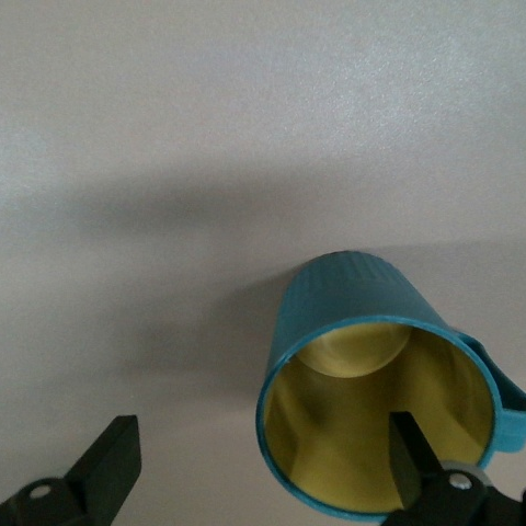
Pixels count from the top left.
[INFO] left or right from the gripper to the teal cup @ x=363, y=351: right
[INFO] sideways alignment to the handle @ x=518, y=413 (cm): right: 9
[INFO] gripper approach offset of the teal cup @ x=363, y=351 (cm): 7
